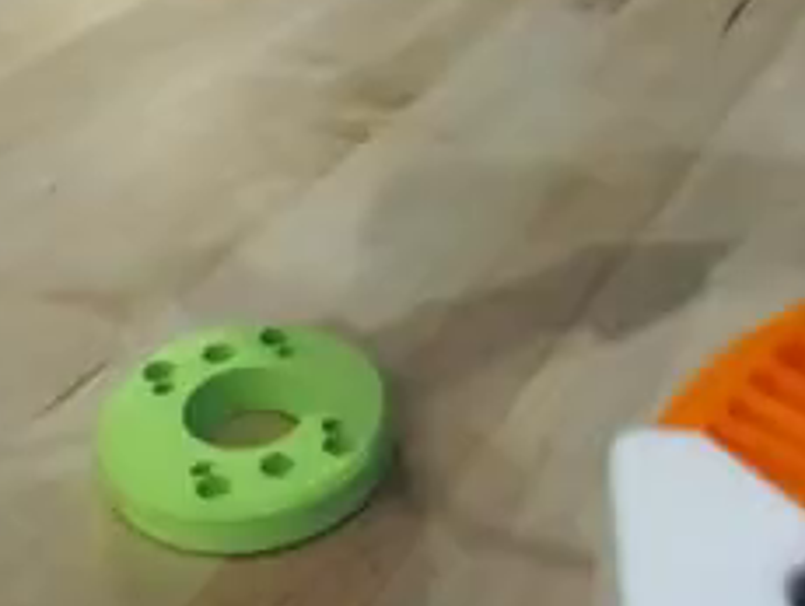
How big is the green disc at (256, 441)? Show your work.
True span ≈ 8.6 cm
Edges: (99, 441), (390, 441)
Span in pixels = 390 - 99 = 291 px
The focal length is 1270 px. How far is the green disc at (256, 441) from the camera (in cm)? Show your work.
Distance = focal length * true span / span in pixels = 1270 * 8.6 / 291 = 37.5 cm
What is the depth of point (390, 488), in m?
0.40
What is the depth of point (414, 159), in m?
0.56
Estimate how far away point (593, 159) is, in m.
0.56
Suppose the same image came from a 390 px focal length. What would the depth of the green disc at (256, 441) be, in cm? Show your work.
Distance = focal length * true span / span in pixels = 390 * 8.6 / 291 = 11.5 cm
